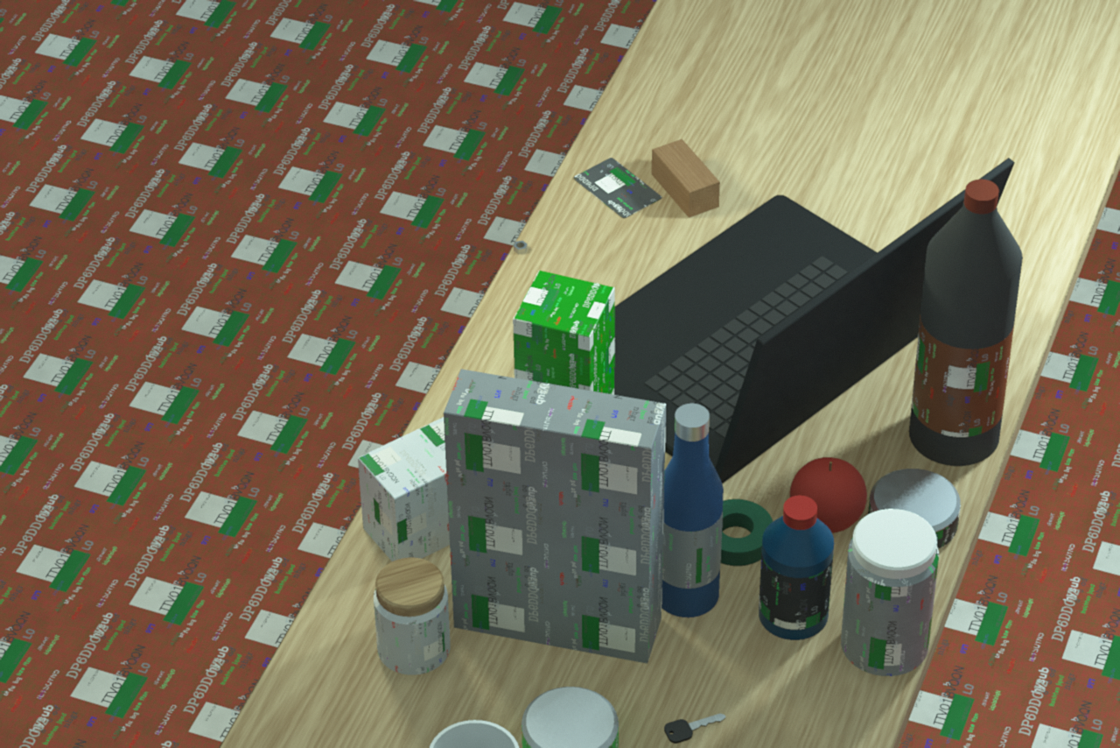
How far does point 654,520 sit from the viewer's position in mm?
2660

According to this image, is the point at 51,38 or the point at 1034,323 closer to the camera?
the point at 1034,323

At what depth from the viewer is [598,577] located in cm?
270.5

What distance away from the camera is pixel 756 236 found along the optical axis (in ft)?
10.401

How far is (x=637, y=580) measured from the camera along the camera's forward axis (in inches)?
106.06

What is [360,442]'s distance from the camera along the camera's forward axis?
151.83 inches

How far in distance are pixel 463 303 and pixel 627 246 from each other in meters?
0.887

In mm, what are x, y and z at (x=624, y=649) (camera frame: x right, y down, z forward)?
(58, 248, 2762)

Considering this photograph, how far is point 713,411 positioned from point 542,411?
410 mm

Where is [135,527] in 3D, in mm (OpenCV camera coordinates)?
(-521, 188, 3754)

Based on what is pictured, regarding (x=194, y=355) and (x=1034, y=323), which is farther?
(x=194, y=355)

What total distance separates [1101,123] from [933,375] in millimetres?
567

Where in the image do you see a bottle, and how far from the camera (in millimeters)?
[795,572], 2724 millimeters

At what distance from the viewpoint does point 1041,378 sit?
392.9 cm

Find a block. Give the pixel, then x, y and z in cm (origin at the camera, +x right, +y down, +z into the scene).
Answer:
(685, 178), at (13.1, -20.4, 320.1)

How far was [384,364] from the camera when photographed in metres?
3.958

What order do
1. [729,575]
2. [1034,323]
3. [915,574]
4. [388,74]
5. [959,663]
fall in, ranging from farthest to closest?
1. [388,74]
2. [959,663]
3. [1034,323]
4. [729,575]
5. [915,574]

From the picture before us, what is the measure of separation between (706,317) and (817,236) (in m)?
0.171

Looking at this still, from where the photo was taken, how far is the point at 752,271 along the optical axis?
3.130 m
